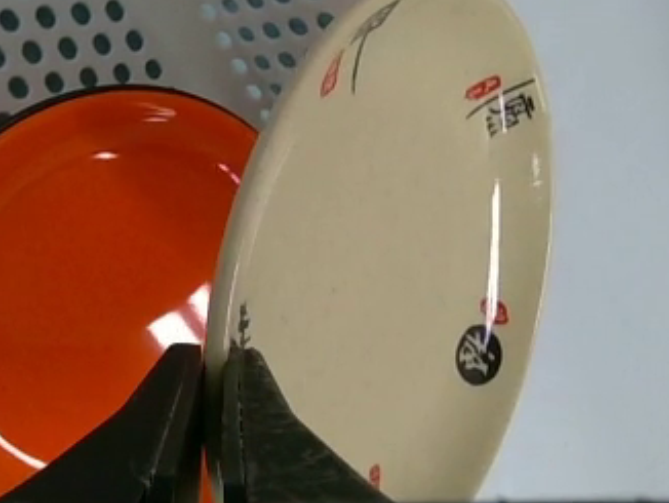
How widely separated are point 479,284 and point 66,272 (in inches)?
4.86

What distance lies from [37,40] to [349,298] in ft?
0.475

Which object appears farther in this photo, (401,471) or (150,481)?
(401,471)

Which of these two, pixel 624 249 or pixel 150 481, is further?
pixel 624 249

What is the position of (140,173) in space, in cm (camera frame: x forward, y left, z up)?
(24.4, 6.0, 2.4)

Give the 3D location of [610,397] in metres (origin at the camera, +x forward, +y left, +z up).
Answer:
(0.513, -0.169, -0.090)

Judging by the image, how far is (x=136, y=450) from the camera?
0.091 meters

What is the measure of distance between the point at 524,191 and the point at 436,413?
67 millimetres

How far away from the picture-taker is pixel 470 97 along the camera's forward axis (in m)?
0.205

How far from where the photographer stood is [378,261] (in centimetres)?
18.9

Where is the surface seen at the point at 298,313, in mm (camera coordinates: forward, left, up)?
(167, 8, -13)

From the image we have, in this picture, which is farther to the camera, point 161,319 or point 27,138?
point 161,319

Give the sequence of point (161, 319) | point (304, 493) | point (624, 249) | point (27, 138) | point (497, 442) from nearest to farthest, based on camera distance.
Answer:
point (304, 493)
point (27, 138)
point (497, 442)
point (161, 319)
point (624, 249)

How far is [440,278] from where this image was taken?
21.5 centimetres

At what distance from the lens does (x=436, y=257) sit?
21.1 centimetres

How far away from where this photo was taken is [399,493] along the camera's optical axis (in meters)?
0.215

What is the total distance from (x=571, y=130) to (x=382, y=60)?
293mm

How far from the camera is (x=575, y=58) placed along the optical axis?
0.432 m

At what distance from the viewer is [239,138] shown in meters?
0.260

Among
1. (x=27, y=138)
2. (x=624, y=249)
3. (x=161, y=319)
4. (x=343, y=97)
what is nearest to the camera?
(x=343, y=97)

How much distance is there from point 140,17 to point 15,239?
0.305ft

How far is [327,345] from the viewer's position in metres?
0.179

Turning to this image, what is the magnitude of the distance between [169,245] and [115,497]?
0.612 ft
